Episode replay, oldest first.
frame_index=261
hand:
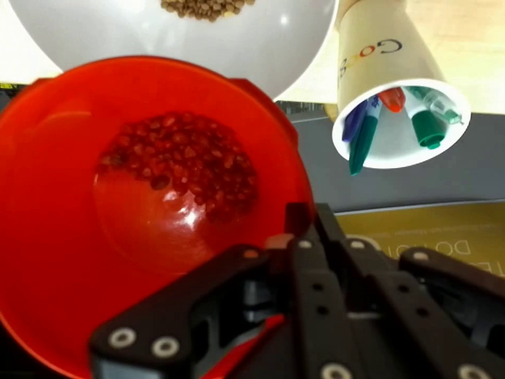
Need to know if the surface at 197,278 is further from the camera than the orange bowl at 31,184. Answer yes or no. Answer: no
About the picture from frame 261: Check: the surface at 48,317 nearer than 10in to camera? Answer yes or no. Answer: yes
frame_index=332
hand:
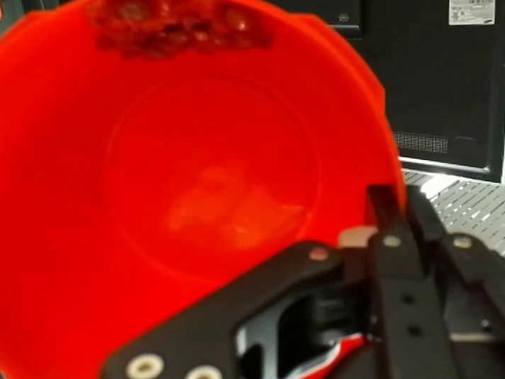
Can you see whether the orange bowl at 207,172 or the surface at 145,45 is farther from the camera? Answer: That's the orange bowl at 207,172.
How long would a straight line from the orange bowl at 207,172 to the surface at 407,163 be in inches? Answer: Looks like 45.5in.
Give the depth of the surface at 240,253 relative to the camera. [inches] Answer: 8.8in.
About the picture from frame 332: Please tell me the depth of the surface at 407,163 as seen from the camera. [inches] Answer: It's roughly 50.9in from the lens.
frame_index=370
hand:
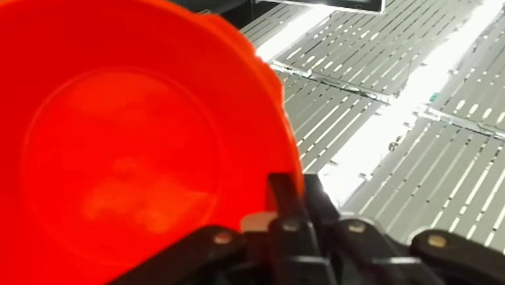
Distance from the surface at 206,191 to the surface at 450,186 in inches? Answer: The distance is about 151.3in.
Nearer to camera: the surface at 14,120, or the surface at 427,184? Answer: The surface at 14,120 is closest.
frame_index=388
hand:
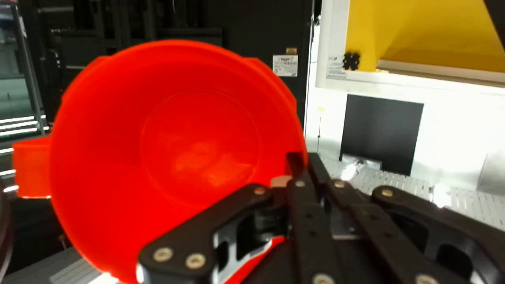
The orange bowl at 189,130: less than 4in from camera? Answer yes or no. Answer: no
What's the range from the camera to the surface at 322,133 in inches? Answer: 260.5in, roughly.
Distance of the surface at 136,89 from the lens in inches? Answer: It's about 7.0in away.
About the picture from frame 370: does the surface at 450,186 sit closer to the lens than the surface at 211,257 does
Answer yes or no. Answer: no
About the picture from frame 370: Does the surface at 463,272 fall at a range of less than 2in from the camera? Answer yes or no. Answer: no
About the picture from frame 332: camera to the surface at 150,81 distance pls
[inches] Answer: Close to 7.8in.
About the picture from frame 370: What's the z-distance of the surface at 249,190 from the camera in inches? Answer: 7.9in from the camera.
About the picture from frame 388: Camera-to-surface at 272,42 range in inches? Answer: The depth is 42.3in.
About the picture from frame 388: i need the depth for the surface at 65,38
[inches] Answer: Depth: 58.9in.
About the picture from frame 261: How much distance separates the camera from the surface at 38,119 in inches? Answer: 6.3in, roughly.
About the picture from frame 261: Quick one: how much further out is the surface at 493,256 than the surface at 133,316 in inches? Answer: About 34.3in further away.
